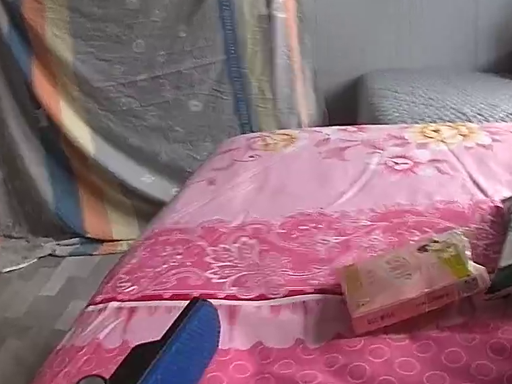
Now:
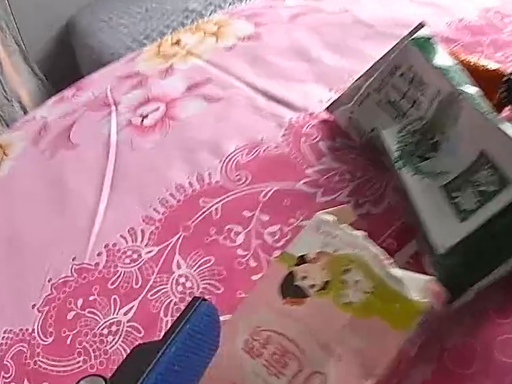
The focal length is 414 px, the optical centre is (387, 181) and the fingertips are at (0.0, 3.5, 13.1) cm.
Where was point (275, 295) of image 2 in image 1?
[414, 249]
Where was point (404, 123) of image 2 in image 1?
out of view
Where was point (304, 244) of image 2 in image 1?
[441, 237]
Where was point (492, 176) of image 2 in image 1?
out of view
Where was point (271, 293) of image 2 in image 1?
[413, 248]
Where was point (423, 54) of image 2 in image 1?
out of view
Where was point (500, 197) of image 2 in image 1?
out of view
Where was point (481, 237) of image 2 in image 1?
out of view
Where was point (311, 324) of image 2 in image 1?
[420, 259]
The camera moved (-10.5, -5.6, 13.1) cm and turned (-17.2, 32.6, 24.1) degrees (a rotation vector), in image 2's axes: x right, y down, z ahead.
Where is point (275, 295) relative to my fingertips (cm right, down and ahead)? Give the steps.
In image 1: (414, 249)
Lens distortion: small
Corrected for the turn = (414, 249) rotated by (17.2, -32.6, -24.1) degrees = (167, 161)
Disparity in y = 161 − 295 = -134 px
Pixels from centre = 161 − 181 = -20 px
Depth = (focal length × move down − pixels from centre × move ahead) ÷ disparity = (414 × (-5.6) − (-20) × 13.1) ÷ (-134) = (-2318.4 − (-262)) ÷ (-134) = -2056.4 ÷ (-134) = 15.3 cm
Right of the camera ≈ -4.4 cm
Down from the camera ≈ 4.5 cm
Offset = (right, down, depth) − fingertips = (-4.4, 4.5, 15.3) − (0.0, 3.5, 13.1) = (-4.4, 1.0, 2.2) cm
Would closing now pinch that exact spot? no
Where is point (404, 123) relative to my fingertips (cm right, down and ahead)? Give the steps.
In image 1: out of view, so can't triangulate
Estimated depth ≈ 21.5 cm
Right of the camera = (x − centre x) × depth ÷ focal length = (404 − 387) × 21.5 ÷ 414 = 0.9 cm
Down from the camera = (y − centre y) × depth ÷ focal length = (123 − 181) × 21.5 ÷ 414 = -3.0 cm
Offset = (right, down, depth) − fingertips = (0.9, -3.0, 21.5) − (0.0, 3.5, 13.1) = (0.9, -6.5, 8.4) cm
Would closing now pinch that exact spot? no
